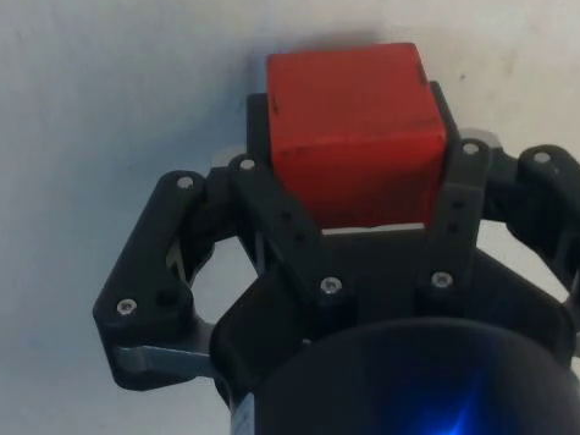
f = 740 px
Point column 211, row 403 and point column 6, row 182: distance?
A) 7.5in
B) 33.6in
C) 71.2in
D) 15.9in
A)
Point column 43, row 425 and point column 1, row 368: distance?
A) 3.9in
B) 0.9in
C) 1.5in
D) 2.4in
D)
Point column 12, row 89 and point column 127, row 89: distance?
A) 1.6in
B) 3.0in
A)
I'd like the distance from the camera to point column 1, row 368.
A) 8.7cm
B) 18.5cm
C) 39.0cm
C)
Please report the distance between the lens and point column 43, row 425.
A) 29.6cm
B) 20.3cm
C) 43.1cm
C)
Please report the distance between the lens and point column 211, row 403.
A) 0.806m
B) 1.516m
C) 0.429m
C)
